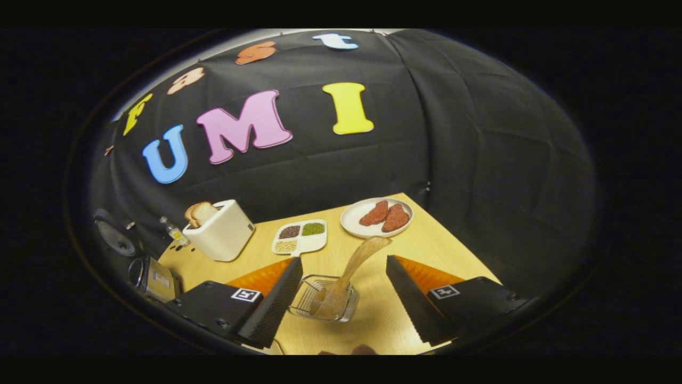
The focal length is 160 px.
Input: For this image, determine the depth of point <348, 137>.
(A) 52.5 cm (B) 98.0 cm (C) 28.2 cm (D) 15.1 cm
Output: A
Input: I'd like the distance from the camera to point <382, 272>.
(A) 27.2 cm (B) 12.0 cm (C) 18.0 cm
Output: A
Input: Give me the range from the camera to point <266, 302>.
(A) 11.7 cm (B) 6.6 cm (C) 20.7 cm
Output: B
